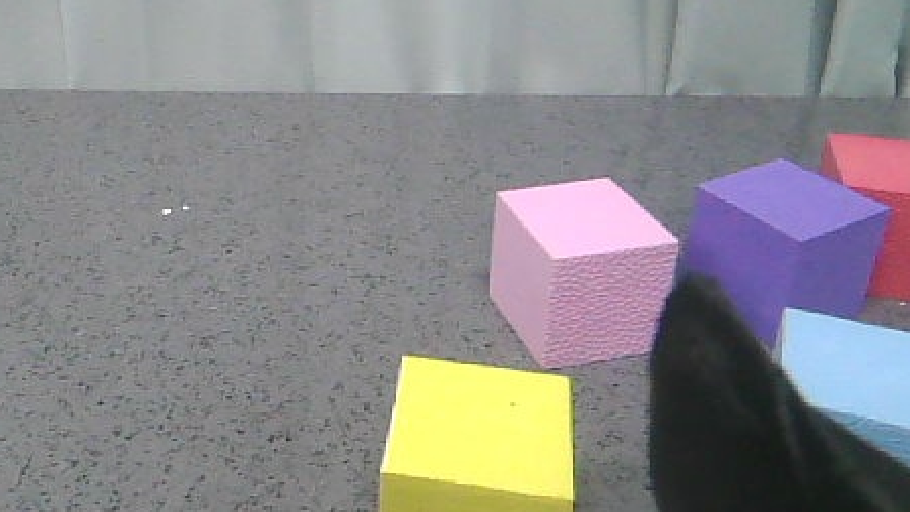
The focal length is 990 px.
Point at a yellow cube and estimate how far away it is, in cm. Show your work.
Location: (474, 482)
Edges: (381, 482), (572, 507)
Size in the image = √((572 − 381)² + (507 − 482)²) = 193 px
Physical size ≈ 5.9 cm
Distance = focal length × physical size / size in the image = 990 × 5.9 / 193 = 30.3 cm
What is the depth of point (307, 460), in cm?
40.8
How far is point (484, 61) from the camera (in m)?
0.74
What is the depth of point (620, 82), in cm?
74.0
